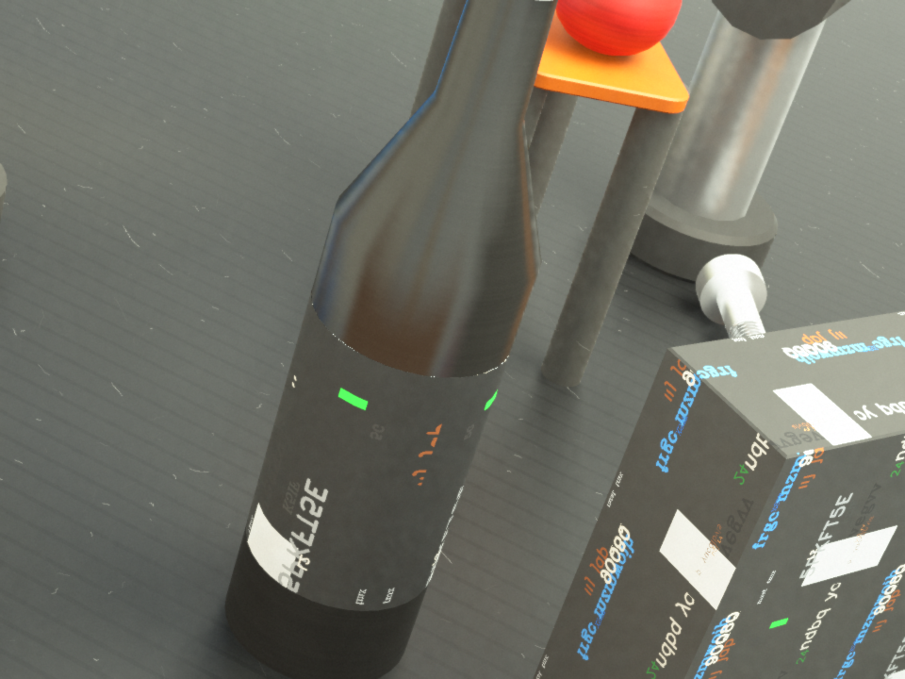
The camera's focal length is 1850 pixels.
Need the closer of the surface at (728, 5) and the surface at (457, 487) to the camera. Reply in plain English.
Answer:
Closer: the surface at (457, 487)
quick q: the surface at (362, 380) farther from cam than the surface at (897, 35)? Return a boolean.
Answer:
false
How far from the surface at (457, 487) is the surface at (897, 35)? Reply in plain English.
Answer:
1007 mm or so.
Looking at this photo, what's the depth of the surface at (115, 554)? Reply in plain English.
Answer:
It's about 752 mm away.
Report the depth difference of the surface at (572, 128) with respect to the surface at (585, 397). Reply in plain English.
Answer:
275 mm farther.
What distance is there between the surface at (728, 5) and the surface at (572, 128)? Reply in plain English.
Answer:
About 227 mm, straight-line.
